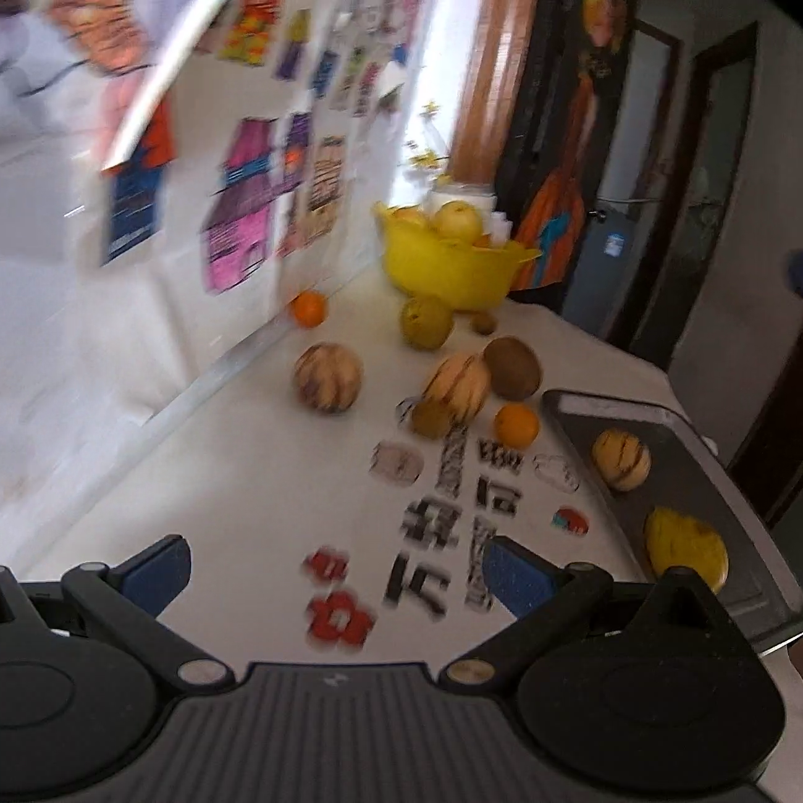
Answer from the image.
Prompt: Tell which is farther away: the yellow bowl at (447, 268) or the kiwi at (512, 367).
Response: the yellow bowl

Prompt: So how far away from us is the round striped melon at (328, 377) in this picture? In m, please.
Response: ~0.300 m

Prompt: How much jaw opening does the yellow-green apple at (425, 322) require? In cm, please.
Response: ~5.1 cm

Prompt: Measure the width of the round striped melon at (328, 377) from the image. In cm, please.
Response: ~4.6 cm

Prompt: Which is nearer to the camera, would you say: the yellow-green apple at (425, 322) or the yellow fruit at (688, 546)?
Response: the yellow fruit

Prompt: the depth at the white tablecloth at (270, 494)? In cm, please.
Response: ~24.6 cm

